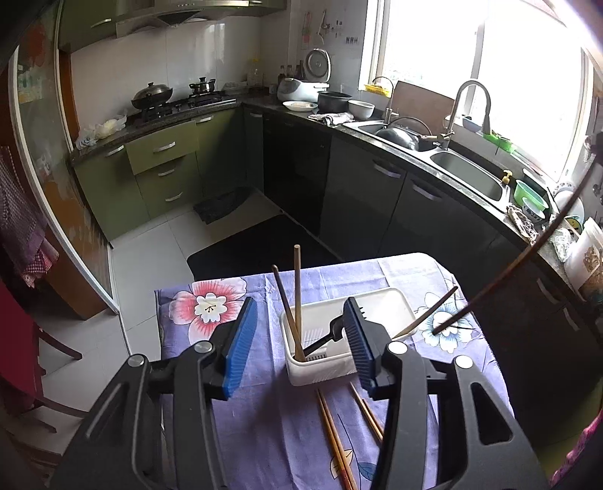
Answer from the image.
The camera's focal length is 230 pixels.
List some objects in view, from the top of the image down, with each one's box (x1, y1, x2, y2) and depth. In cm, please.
1. metal faucet: [372, 76, 399, 125], 110.1 cm
2. black cooking pot: [189, 77, 216, 95], 134.8 cm
3. white rice cooker: [277, 78, 329, 103], 121.3 cm
4. wooden cutting board: [392, 81, 454, 134], 96.2 cm
5. black cooking pot: [131, 82, 173, 110], 107.5 cm
6. black cooking pot: [318, 91, 352, 113], 111.3 cm
7. stainless steel sink: [344, 121, 510, 213], 93.5 cm
8. black floor mat: [187, 215, 340, 281], 147.2 cm
9. white plastic basket: [280, 288, 416, 386], 25.4 cm
10. wooden chopstick: [350, 382, 383, 444], 27.0 cm

